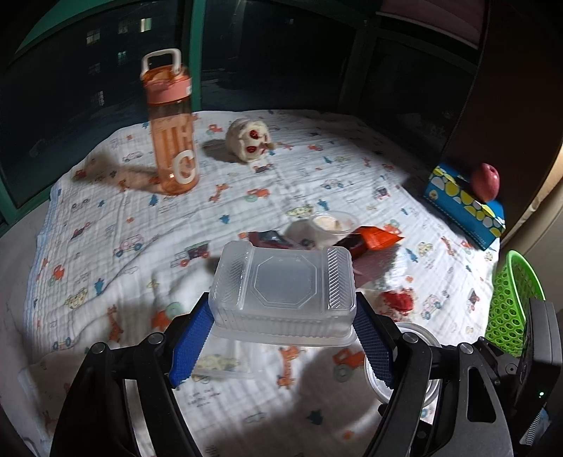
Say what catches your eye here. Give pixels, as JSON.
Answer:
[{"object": "green basket", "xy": [510, 299]}, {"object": "clear plastic box", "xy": [282, 285]}]

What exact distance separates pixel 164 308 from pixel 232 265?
0.155 meters

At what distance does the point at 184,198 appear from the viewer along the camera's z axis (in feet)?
1.087

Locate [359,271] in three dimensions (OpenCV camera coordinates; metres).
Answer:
(0.080, 0.033, 0.211)

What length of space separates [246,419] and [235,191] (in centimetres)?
32.8

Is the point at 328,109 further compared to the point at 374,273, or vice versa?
the point at 328,109

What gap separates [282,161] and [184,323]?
0.411 meters

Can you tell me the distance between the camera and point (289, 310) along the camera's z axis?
0.099 metres

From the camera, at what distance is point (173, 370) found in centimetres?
6.1

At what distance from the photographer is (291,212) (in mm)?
338

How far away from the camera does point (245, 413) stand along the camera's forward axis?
15.5 cm

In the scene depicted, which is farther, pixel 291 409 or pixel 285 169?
pixel 285 169

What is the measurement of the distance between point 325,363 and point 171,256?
0.742ft

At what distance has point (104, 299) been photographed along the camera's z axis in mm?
198

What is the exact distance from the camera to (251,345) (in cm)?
20.3

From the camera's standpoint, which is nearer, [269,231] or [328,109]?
[269,231]

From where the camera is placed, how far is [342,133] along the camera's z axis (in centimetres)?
60.9

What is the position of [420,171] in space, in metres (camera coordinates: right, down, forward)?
(0.423, -0.207, 0.535)
